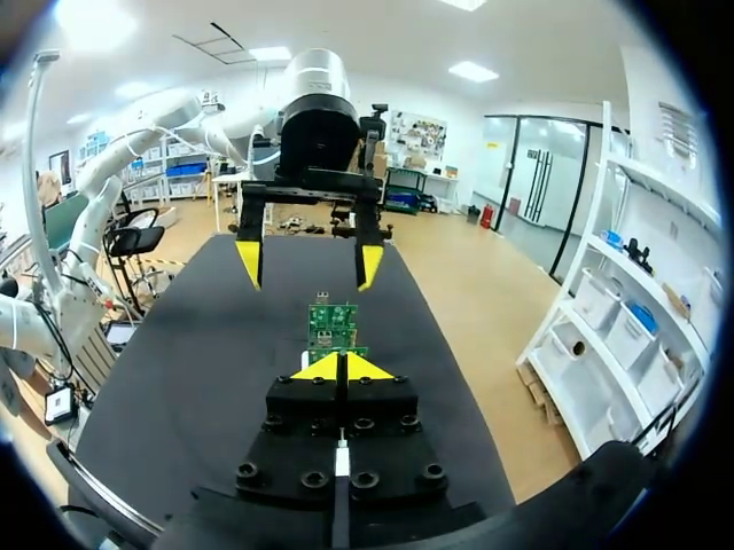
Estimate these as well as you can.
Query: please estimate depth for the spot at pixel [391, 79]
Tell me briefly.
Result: Along the camera's viewing axis, the spot at pixel [391, 79] is 129 in out.
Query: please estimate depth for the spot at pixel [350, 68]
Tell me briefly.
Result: Along the camera's viewing axis, the spot at pixel [350, 68] is 123 in out.
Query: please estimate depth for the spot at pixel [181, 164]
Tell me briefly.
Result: Along the camera's viewing axis, the spot at pixel [181, 164] is 137 in out.
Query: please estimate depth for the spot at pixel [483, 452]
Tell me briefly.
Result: Along the camera's viewing axis, the spot at pixel [483, 452] is 10 in out.
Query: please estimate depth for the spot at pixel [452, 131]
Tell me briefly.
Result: Along the camera's viewing axis, the spot at pixel [452, 131] is 149 in out.
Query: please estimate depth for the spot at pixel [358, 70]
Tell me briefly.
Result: Along the camera's viewing axis, the spot at pixel [358, 70] is 124 in out.
